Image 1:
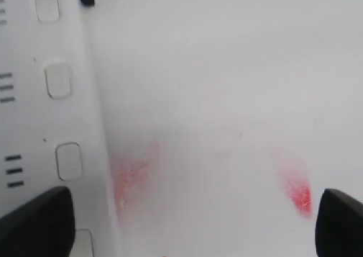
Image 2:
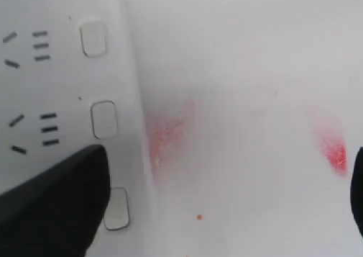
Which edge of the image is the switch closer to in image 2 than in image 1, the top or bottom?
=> top
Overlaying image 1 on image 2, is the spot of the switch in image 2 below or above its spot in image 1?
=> above
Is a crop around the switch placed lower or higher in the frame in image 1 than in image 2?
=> lower
